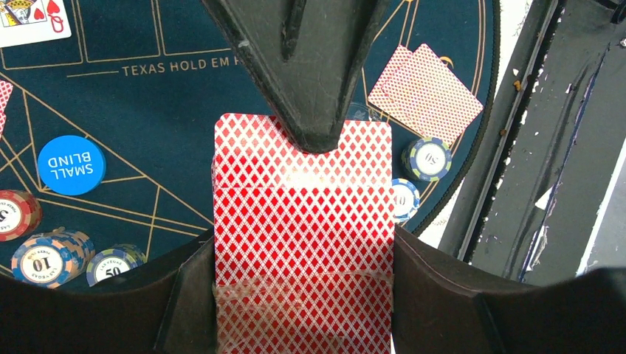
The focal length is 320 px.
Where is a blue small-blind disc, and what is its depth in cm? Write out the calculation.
Pixel: (71, 164)
Edge pixels: (38, 165), (105, 165)
Apparent size = 105 - 38 = 67 px
Physical size ≈ 5.3 cm
Depth = focal length * physical size / apparent size = 320 * 5.3 / 67 = 25.3 cm
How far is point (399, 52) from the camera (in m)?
0.30
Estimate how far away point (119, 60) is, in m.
0.27
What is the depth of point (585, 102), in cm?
33.3
